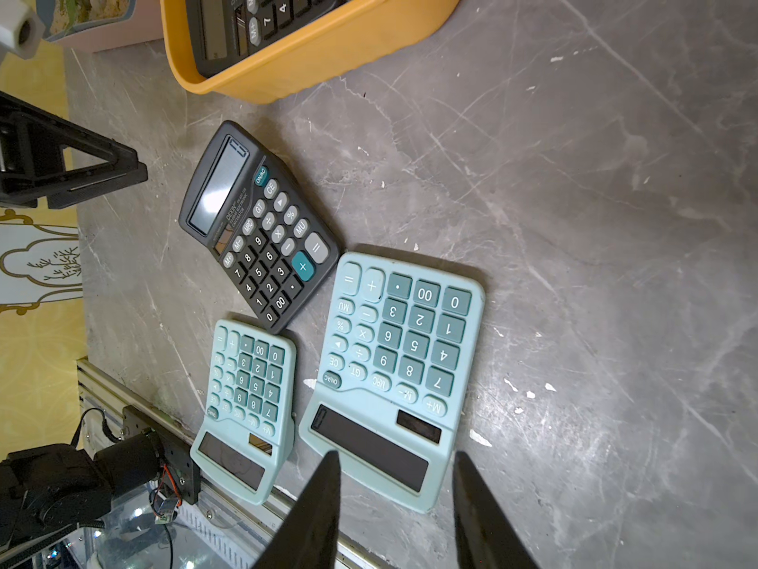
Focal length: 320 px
Question: Let me know the depth of the storage box seen at (320, 53).
1: 5.0 cm
2: 10.3 cm
3: 42.8 cm
4: 21.0 cm
Answer: 4

Question: Give the horizontal offset in the image from the fingertips to the loose black calculator seen at (260, 231).
1: left by 11.9 cm
2: right by 11.9 cm
Answer: 1

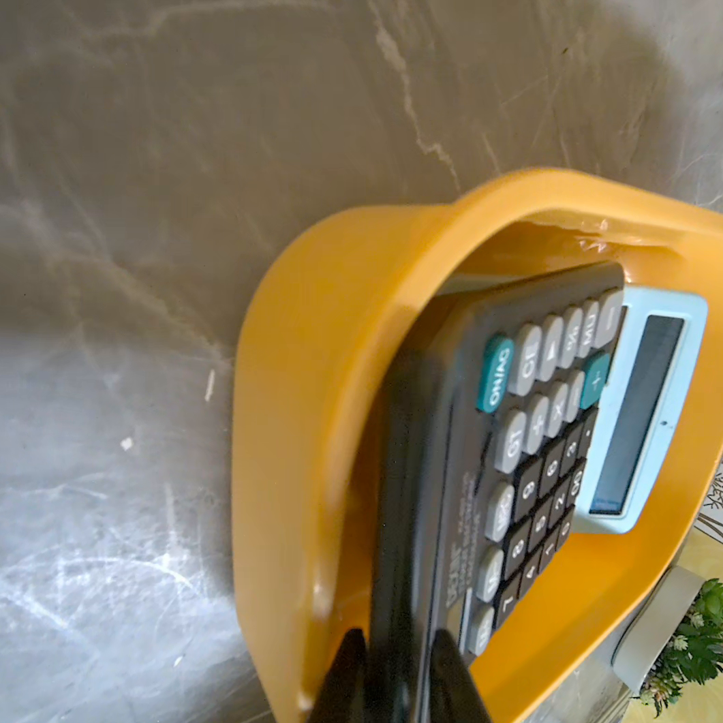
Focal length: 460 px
Question: Let me know the depth of the light blue calculator.
1: 21.3 cm
2: 13.7 cm
3: 8.8 cm
Answer: 1

Question: Give the horizontal offset in the image from the fingertips to the light blue calculator.
1: left by 12.0 cm
2: right by 12.0 cm
Answer: 2

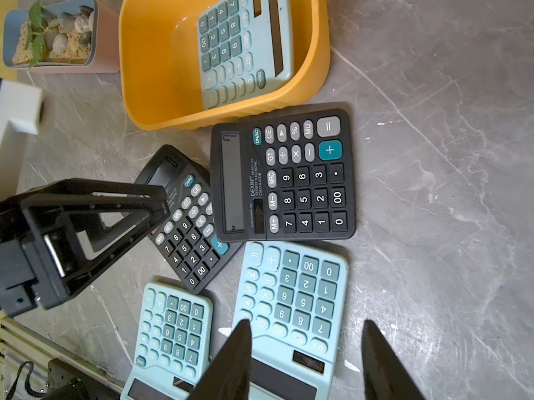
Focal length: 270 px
Question: Let me know the depth of the storage box seen at (152, 45).
1: 33.8 cm
2: 16.4 cm
Answer: 1

Question: Give the horizontal offset in the image from the fingertips to the storage box seen at (152, 45).
1: right by 19.1 cm
2: left by 19.1 cm
Answer: 2

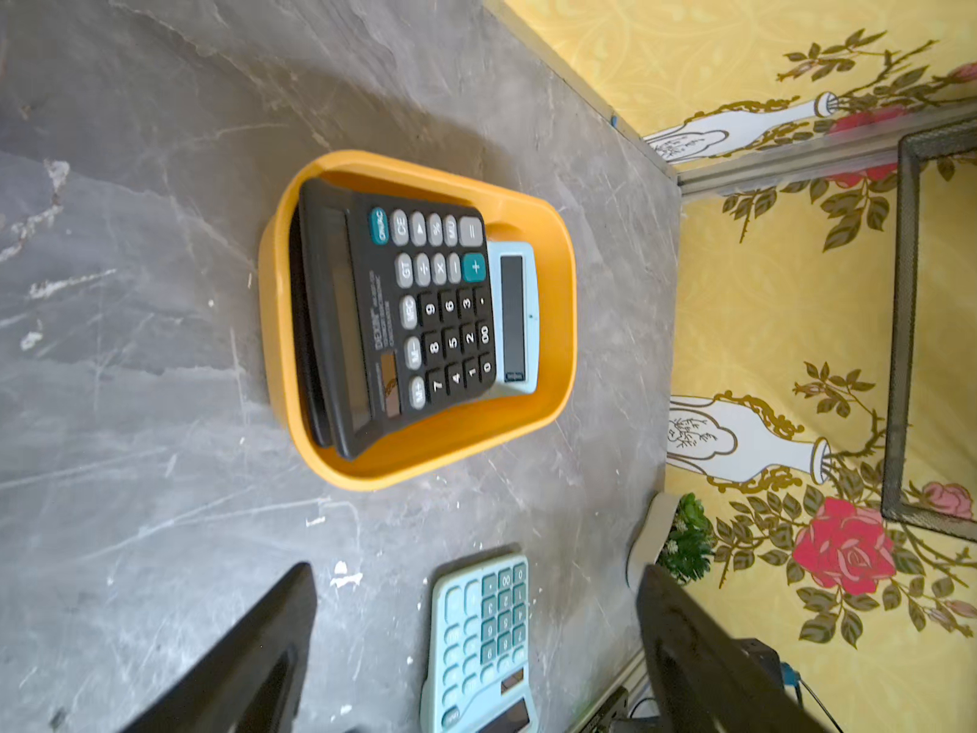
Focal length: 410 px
Question: Let me know the depth of the black calculator seen at (407, 317).
1: 48.1 cm
2: 22.6 cm
Answer: 2

Question: Give the horizontal offset in the image from the fingertips to the black calculator seen at (407, 317).
1: right by 3.5 cm
2: left by 3.5 cm
Answer: 2

